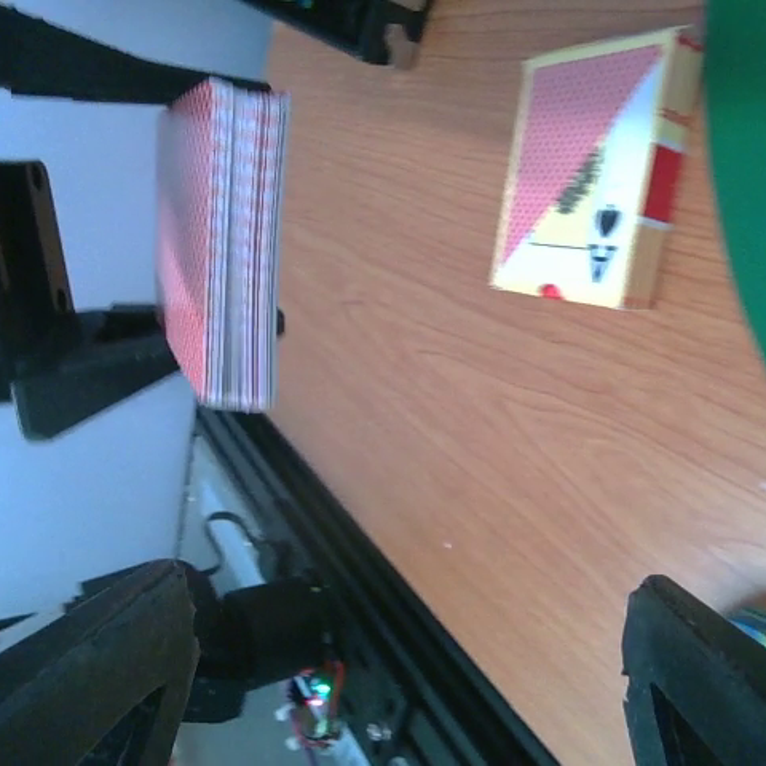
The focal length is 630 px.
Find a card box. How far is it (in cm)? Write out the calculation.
Position in the image: (599, 177)
Edges: (572, 302), (616, 41)
Span in pixels = √((616 − 572)² + (302 − 41)²) = 265 px
Physical span ≈ 9.2 cm
Distance from the camera = focal length × physical span ÷ span in pixels = 630 × 9.2 ÷ 265 = 21.9 cm
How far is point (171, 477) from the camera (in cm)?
68.4
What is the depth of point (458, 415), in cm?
31.5
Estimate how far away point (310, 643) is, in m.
0.399
